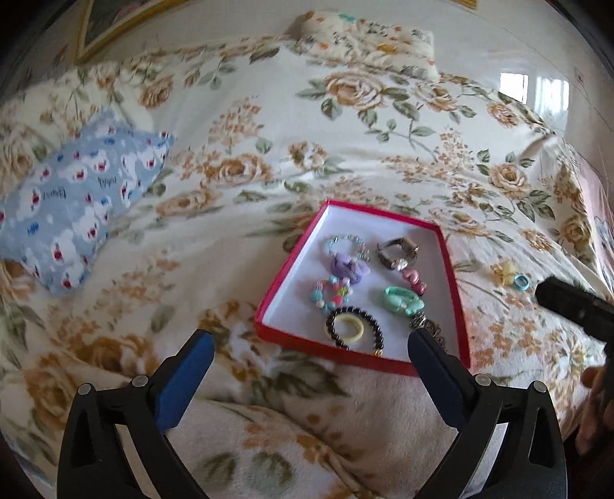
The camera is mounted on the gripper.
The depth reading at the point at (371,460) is 14.4 centimeters.
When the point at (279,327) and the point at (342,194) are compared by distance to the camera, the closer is the point at (279,327).
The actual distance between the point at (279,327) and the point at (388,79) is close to 71.2 centimeters.
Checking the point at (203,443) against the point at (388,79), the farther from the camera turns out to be the point at (388,79).
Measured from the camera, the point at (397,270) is 30.3 centimeters away.
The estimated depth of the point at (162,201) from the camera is 50.4 centimeters.
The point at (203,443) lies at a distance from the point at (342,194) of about 51.5 centimeters.
